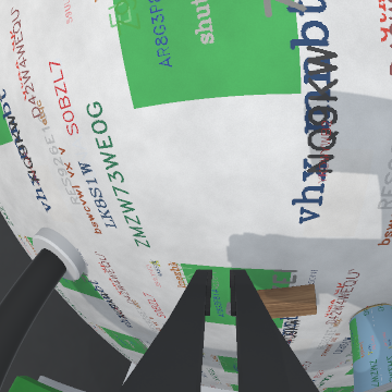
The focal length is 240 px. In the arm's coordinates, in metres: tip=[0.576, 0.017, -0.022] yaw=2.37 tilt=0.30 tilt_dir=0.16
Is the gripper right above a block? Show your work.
Block: at (290, 301)
Spot straight below the gripper: (237, 203)
Error right in the picture: about 0.060 m
Error up in the picture: about -0.096 m
Picture right, in the arm's axes = (cos(yaw), sin(yaw)) = (cos(2.37), sin(2.37)) = (-0.717, 0.697)
Picture up, in the arm's axes = (-sin(yaw), cos(yaw)) = (-0.697, -0.717)
Move = error right * picture right + error up * picture up = 0.060 * (-0.717, 0.697) + (-0.096) * (-0.697, -0.717) = (0.024, 0.111) m
Target = tip + move = (0.576, 0.017) + (0.024, 0.111) = (0.600, 0.128) m
Distance to move = sqrt(0.024^2 + 0.111^2) = 0.114 m
Lined up (within 0.02 m)? 0.114 >= 0.02, so no
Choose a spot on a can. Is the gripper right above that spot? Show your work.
Can: at (378, 347)
Spot straight below the gripper: (237, 203)
Error right in the picture: about 0.168 m
Error up in the picture: about -0.124 m
Picture right, in the arm's axes = (cos(yaw), sin(yaw)) = (cos(2.37), sin(2.37)) = (-0.717, 0.697)
Picture up, in the arm's axes = (-sin(yaw), cos(yaw)) = (-0.697, -0.717)
Move = error right * picture right + error up * picture up = 0.168 * (-0.717, 0.697) + (-0.124) * (-0.697, -0.717) = (-0.034, 0.206) m
Target = tip + move = (0.576, 0.017) + (-0.034, 0.206) = (0.542, 0.223) m
Distance to move = sqrt((-0.034)^2 + 0.206^2) = 0.209 m
Lined up (within 0.02 m)? 0.209 >= 0.02, so no
